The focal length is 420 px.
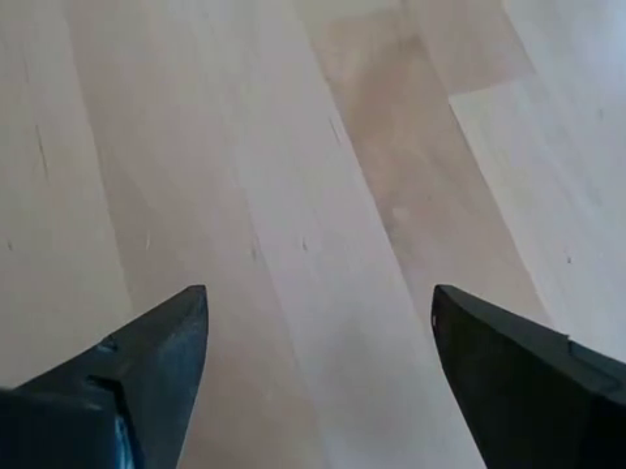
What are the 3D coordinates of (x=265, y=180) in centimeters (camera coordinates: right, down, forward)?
(-1.8, -2.0, 15.8)

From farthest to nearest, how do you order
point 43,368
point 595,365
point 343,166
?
point 343,166 → point 43,368 → point 595,365

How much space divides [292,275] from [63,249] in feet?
0.26

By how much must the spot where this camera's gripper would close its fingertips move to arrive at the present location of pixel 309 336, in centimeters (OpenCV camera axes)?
(-0.3, 1.7, 3.6)

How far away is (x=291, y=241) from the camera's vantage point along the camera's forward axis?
6.06 inches

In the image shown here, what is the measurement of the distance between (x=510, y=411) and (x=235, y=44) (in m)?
0.16

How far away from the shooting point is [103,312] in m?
0.14

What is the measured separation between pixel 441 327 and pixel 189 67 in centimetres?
13.5

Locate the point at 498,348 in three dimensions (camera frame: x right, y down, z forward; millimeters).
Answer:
(35, 22, 82)

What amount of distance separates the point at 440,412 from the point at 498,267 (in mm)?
59

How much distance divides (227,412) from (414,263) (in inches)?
3.32

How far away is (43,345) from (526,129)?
20.4 centimetres

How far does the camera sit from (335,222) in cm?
15.9

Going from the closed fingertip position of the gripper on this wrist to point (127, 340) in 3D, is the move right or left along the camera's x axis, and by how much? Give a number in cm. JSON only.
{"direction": "left", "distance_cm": 3.4}

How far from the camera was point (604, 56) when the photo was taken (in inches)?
8.12

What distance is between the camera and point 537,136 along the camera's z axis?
0.614 ft

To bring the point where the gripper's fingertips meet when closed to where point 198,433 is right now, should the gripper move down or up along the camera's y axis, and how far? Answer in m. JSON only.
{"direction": "down", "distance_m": 0.045}

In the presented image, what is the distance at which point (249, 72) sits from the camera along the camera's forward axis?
0.17 m

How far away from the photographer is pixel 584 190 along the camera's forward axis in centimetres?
18.4

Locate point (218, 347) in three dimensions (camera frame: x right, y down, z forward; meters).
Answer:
(-0.032, 0.038, 0.139)

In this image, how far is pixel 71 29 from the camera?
0.525 feet

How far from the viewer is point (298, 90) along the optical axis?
0.562 feet

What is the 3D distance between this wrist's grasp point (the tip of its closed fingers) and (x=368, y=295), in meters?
0.05

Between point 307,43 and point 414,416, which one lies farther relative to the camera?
point 307,43

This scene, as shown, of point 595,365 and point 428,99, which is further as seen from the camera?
point 428,99

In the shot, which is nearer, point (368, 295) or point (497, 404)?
point (497, 404)

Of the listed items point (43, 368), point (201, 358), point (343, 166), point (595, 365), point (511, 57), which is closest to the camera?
point (595, 365)
